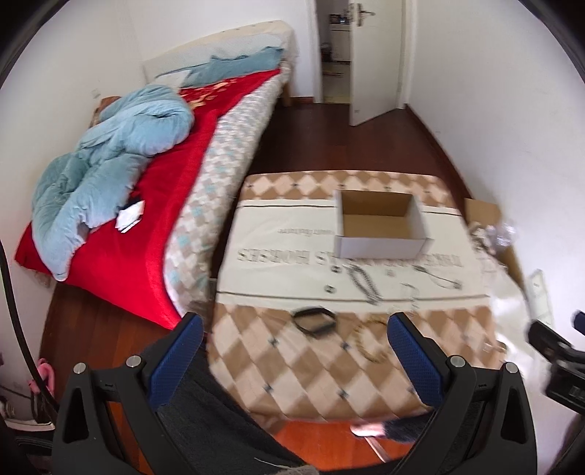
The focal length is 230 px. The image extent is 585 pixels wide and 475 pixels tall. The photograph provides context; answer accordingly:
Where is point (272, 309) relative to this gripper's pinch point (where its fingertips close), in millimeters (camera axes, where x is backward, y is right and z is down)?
(-260, -39, 75)

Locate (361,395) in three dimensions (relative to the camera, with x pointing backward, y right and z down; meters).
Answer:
(-0.292, 0.107, 0.237)

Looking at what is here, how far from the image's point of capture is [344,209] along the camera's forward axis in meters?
0.485

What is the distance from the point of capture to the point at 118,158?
0.546 metres

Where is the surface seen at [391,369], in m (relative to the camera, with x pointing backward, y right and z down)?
(-0.310, 0.162, 0.203)

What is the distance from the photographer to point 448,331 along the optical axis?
0.326 m

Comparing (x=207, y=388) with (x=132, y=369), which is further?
(x=207, y=388)

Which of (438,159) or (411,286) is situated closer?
(411,286)

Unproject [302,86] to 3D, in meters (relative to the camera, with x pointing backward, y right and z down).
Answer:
(-1.794, 0.084, -1.590)

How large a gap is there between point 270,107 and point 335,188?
81.2cm

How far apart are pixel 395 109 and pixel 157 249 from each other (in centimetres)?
238.1

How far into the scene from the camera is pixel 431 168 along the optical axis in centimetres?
125.3

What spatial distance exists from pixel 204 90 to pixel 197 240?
4.646 ft

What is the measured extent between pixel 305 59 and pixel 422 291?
2170 mm

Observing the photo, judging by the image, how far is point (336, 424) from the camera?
575 millimetres

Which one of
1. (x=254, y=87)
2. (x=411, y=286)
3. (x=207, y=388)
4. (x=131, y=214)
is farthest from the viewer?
(x=254, y=87)

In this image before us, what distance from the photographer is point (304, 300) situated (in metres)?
0.395

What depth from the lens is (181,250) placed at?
46.4 centimetres

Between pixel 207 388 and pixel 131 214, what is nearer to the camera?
pixel 207 388

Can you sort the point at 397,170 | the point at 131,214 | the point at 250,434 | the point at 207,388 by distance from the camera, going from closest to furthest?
the point at 250,434, the point at 207,388, the point at 131,214, the point at 397,170

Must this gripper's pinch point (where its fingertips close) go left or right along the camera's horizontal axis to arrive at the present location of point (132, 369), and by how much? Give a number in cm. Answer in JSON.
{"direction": "left", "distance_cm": 5.9}

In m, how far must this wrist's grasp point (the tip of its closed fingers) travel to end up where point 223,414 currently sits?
0.259

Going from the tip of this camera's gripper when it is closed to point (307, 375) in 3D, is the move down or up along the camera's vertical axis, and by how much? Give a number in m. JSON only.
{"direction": "down", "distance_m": 0.171}

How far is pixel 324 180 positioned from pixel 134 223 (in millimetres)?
516

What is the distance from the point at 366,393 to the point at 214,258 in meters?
0.479

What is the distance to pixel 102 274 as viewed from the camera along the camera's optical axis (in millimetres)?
465

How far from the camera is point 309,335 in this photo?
1.176 feet
